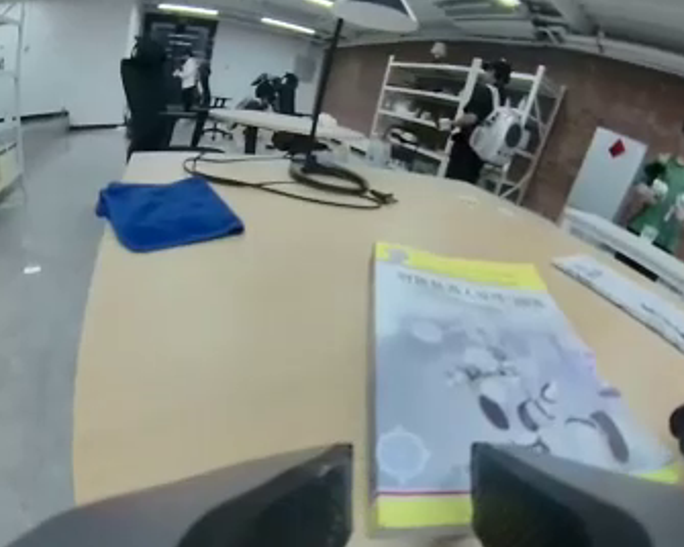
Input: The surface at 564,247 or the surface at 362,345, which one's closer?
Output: surface at 362,345
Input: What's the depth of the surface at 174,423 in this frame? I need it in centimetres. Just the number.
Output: 13
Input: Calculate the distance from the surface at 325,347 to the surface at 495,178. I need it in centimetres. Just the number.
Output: 363
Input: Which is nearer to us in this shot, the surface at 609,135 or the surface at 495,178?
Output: surface at 609,135
